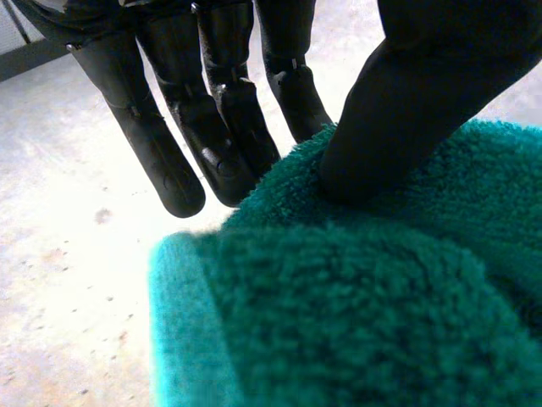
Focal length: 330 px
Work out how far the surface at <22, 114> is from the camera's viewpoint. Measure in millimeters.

about 1018 millimeters

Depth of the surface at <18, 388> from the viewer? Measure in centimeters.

about 58.5 centimeters

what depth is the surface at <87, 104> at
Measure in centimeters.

about 106.0 centimeters

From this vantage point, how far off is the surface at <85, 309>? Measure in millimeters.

about 672 millimeters

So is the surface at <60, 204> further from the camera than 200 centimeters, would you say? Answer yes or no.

no

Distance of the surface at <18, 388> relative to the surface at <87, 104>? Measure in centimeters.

about 81.7 centimeters

